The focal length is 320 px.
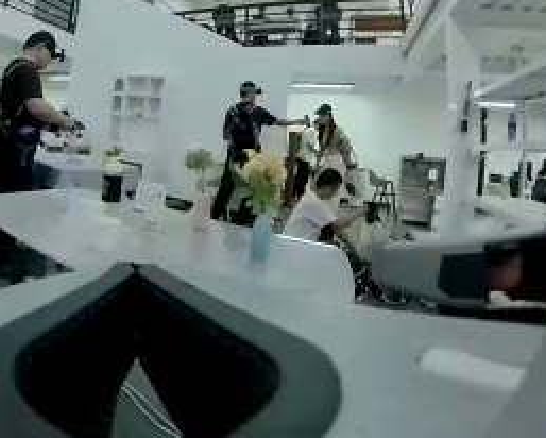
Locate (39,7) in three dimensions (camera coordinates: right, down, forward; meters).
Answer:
(-3.568, -3.291, 3.399)

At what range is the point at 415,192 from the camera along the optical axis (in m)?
6.03

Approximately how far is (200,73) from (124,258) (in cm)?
402.9

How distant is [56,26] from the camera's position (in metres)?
3.82

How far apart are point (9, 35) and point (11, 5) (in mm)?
558

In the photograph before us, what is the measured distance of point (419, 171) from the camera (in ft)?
19.24

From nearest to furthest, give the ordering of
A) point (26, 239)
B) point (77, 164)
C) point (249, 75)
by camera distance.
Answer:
point (26, 239), point (77, 164), point (249, 75)

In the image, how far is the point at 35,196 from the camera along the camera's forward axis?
3.328 feet

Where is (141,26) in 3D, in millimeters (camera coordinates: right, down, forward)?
(-1869, -2925, 4049)

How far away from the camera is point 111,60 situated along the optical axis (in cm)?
415.0

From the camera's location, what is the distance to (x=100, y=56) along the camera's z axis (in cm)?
415.9

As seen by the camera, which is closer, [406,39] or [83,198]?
[83,198]

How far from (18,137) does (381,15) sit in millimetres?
5881

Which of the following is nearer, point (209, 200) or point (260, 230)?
point (260, 230)

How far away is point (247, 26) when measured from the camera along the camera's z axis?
522.4 centimetres

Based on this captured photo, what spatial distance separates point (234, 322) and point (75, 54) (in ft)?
19.30

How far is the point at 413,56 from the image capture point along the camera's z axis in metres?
4.65

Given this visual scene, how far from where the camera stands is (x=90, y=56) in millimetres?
4166

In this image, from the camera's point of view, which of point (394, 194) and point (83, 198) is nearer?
point (83, 198)

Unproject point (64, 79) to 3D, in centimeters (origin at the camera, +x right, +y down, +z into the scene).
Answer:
(-355.5, -233.1, 443.5)

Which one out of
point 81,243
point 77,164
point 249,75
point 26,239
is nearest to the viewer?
point 26,239

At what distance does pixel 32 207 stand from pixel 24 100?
883 millimetres

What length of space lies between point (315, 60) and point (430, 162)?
262.3cm
